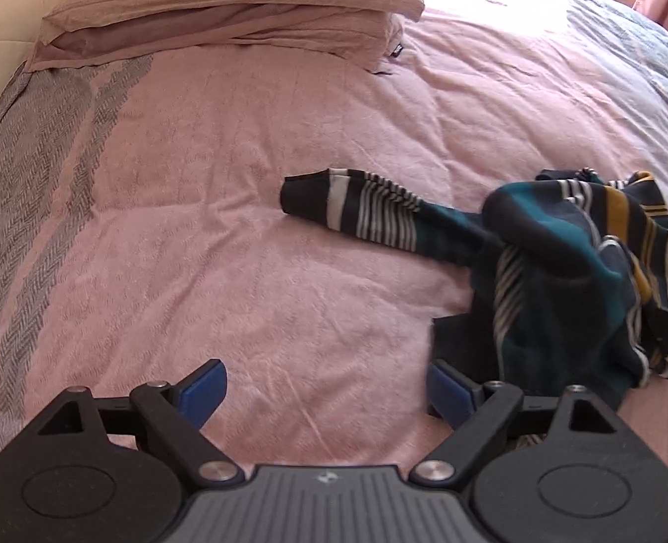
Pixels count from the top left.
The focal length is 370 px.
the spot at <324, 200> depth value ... 37 centimeters
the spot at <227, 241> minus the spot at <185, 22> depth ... -11 centimeters
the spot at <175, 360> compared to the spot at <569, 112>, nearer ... the spot at <175, 360>
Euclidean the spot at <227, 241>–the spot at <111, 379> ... 18 centimeters
